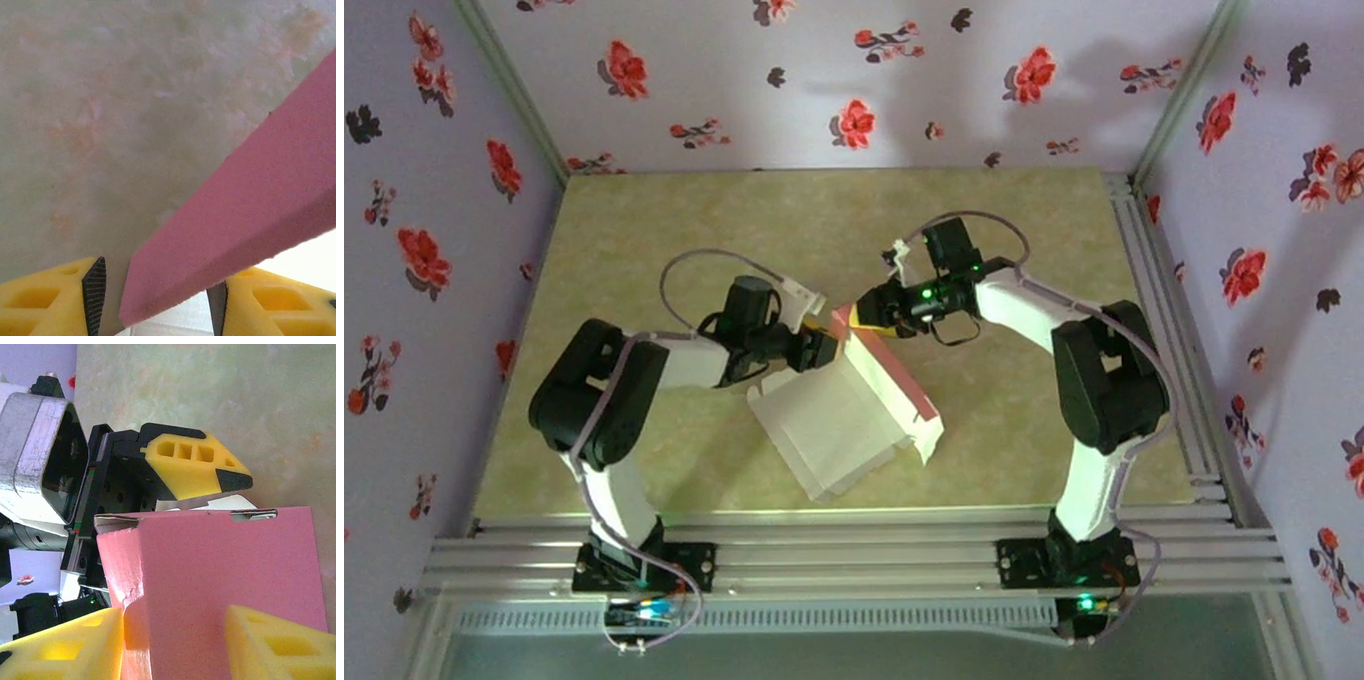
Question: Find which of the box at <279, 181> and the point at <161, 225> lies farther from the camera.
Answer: point at <161, 225>

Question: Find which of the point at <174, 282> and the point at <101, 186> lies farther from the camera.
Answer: point at <101, 186>

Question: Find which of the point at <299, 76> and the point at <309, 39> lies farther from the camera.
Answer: point at <309, 39>

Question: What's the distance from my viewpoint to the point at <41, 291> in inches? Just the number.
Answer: 2.7

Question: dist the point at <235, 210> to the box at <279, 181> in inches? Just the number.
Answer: 0.5

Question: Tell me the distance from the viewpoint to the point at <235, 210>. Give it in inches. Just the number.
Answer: 2.6

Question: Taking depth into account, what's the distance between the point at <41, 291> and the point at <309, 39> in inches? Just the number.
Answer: 14.4

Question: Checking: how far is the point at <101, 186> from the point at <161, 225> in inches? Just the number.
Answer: 1.5

